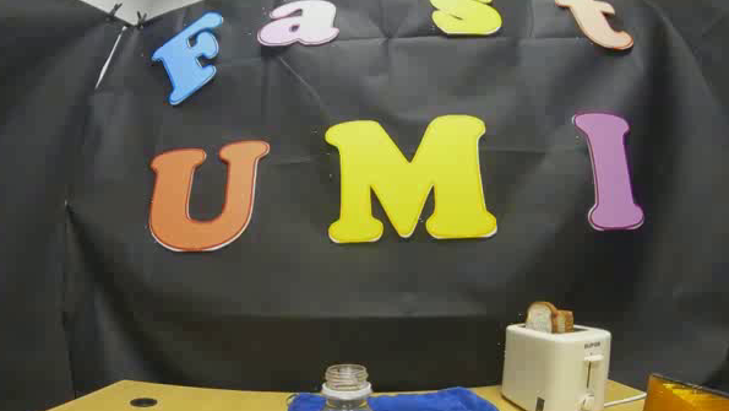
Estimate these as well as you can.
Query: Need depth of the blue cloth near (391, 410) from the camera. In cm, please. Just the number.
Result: 53
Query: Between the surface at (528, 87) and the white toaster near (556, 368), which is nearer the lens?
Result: white toaster near (556, 368)
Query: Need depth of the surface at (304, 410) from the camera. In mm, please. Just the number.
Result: 552
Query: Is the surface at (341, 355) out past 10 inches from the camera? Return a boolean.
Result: true
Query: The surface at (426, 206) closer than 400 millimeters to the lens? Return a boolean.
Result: false
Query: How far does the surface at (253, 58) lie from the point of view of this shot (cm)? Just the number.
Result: 98
